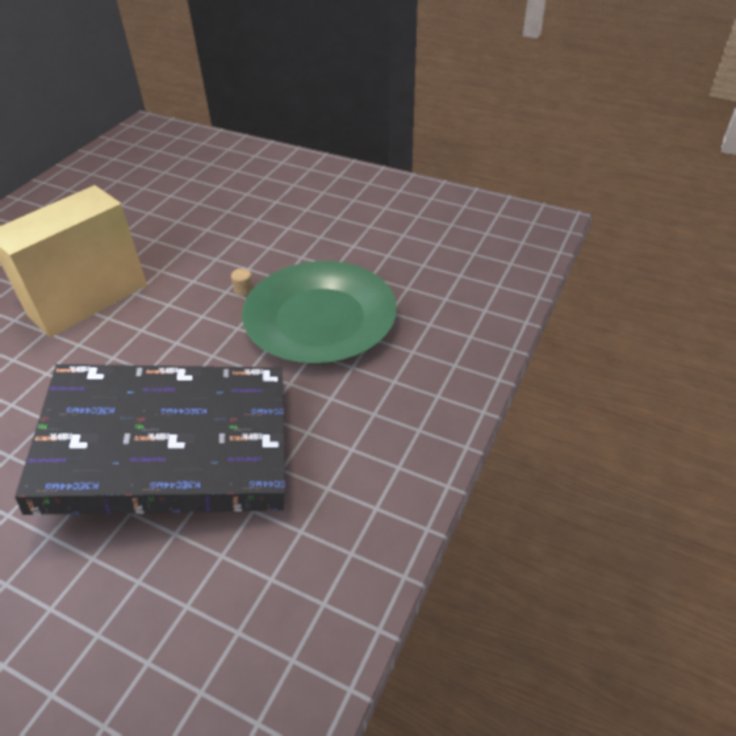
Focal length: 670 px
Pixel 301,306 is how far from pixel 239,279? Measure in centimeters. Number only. 9
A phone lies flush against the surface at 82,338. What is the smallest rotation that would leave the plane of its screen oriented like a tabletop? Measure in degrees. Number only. 0
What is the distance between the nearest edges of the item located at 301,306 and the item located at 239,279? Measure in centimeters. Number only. 1
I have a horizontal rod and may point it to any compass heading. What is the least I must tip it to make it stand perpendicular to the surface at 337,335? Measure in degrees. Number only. 88
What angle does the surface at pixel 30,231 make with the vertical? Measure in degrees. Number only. 90
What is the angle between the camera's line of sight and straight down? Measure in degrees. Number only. 44
